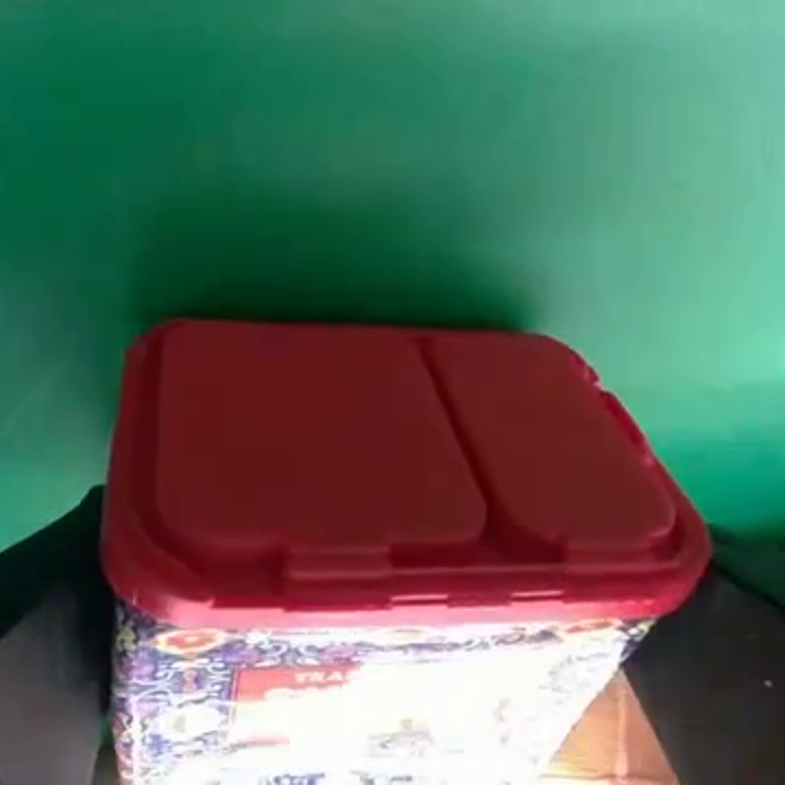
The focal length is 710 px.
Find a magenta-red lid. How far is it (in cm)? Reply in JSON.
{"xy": [380, 476], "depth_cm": 7.6}
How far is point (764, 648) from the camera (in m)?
0.068
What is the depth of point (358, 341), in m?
0.096
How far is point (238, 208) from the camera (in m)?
0.095
